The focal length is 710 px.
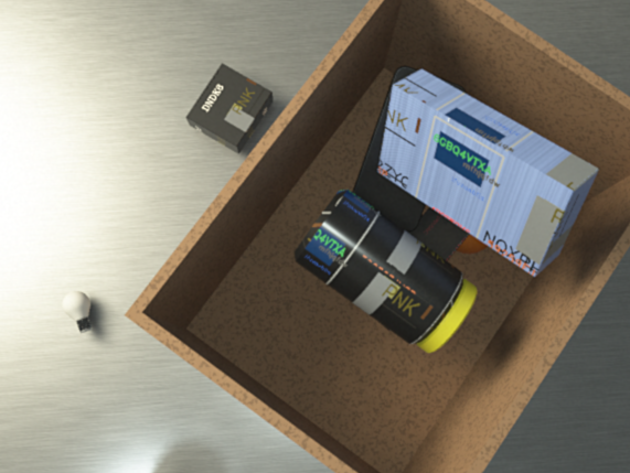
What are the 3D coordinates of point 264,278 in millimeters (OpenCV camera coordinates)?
(-57, 47, 789)

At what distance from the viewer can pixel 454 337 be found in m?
0.780

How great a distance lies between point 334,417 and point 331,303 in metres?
0.123

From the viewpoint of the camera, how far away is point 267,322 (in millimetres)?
780

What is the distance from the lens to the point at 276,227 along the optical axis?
80.0 centimetres

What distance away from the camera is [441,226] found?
69.4 centimetres

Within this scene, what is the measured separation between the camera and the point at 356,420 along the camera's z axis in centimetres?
76.2

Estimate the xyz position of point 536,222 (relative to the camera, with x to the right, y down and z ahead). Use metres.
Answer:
(0.171, -0.011, 0.544)

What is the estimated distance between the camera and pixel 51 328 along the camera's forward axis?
778mm

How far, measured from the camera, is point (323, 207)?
806 millimetres

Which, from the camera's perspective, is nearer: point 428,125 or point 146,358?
point 428,125

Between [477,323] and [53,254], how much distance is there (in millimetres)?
479

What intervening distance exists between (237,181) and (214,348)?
0.257 m

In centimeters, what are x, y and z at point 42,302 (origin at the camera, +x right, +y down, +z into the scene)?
(-30.1, 7.3, 78.3)

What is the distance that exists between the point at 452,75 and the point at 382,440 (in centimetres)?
39.8

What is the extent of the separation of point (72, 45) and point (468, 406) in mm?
605

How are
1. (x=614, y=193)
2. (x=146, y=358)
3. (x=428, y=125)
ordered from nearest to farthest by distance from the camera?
(x=428, y=125), (x=614, y=193), (x=146, y=358)

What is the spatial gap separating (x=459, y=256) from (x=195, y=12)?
1.395 feet

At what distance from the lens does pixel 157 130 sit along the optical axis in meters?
0.823

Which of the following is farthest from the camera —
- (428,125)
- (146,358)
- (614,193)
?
(146,358)

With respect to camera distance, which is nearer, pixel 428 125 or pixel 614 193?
pixel 428 125

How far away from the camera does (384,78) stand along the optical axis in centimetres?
83.6
